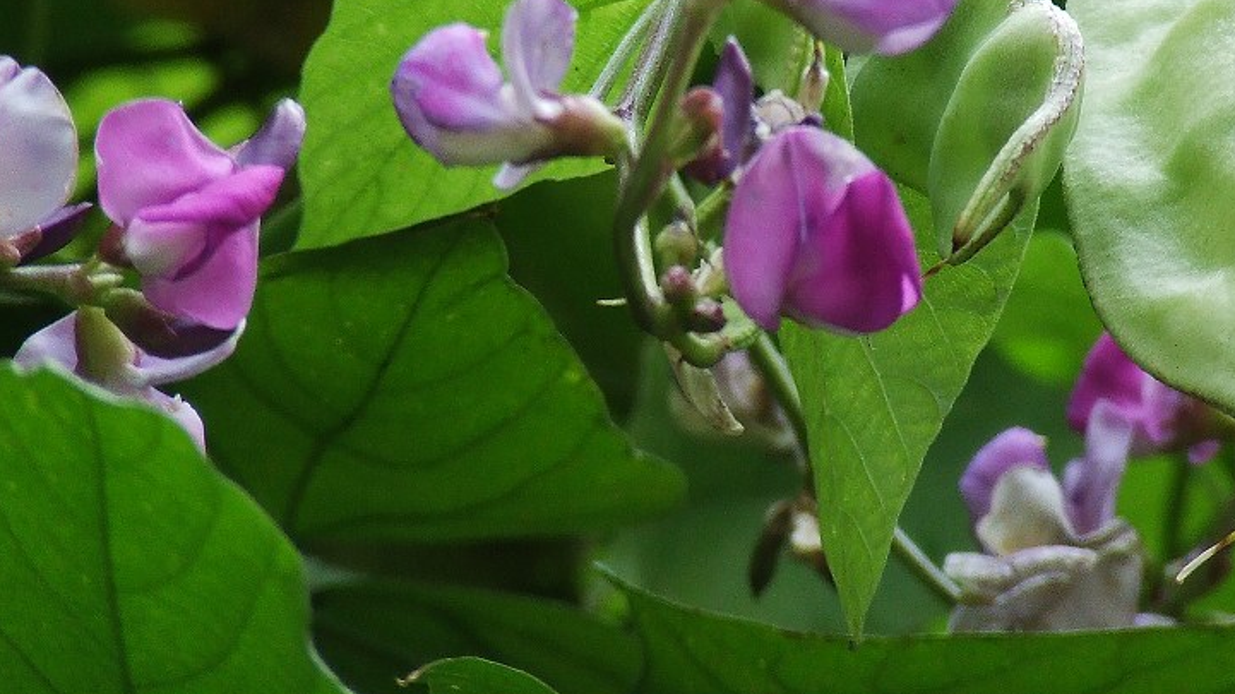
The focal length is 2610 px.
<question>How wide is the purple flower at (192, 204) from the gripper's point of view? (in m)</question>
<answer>0.015 m wide.</answer>
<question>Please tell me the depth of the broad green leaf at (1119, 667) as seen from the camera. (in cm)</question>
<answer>I'd say 23.8 cm.</answer>
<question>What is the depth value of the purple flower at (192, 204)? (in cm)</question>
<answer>Estimated at 21.5 cm.</answer>
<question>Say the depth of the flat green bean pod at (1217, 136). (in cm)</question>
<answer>The depth is 20.7 cm.</answer>
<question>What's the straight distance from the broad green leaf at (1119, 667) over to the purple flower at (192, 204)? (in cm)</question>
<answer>approx 9.4 cm</answer>
